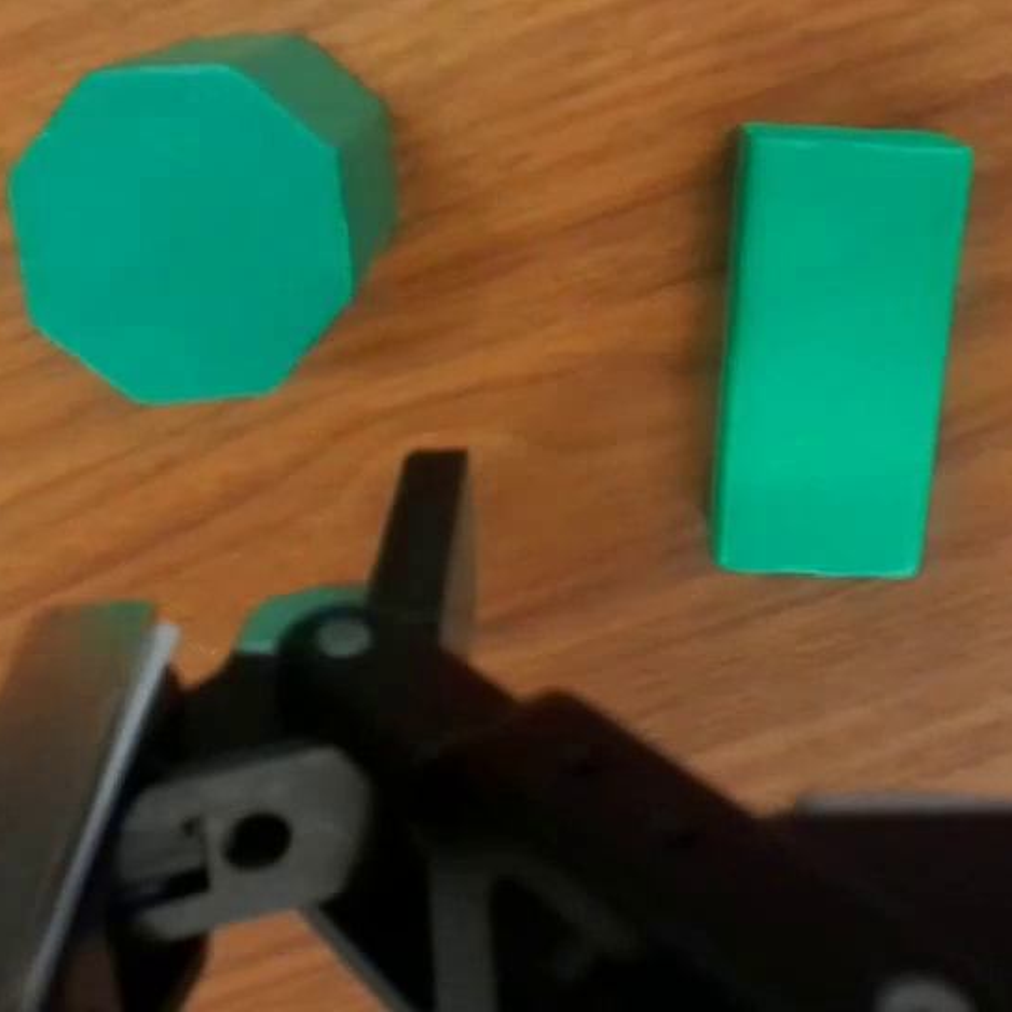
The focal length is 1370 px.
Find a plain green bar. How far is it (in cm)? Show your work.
Pixel: (852, 194)
Endpoints: (822, 574), (858, 128)
Apparent size = √((858 - 822)² + (574 - 128)²) = 447 px
Physical size ≈ 6.4 cm
Depth = focal length × physical size / apparent size = 1370 × 6.4 / 447 = 19.6 cm
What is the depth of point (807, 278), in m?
0.184
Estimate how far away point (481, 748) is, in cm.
9.3
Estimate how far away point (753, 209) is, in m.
0.182
